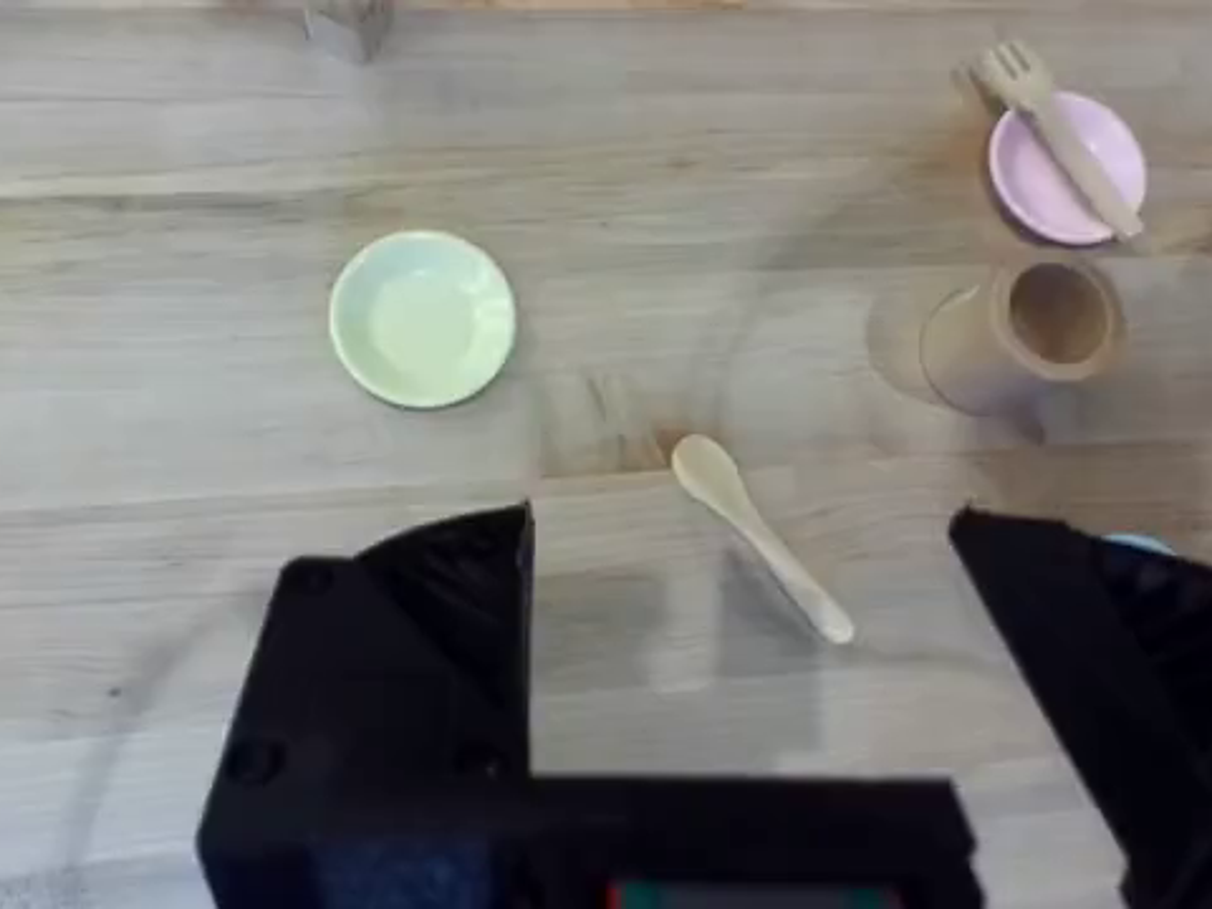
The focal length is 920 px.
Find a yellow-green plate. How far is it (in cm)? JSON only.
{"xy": [420, 319], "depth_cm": 40.4}
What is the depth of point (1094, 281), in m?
0.382
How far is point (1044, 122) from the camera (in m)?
0.442
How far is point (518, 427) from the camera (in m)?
0.404
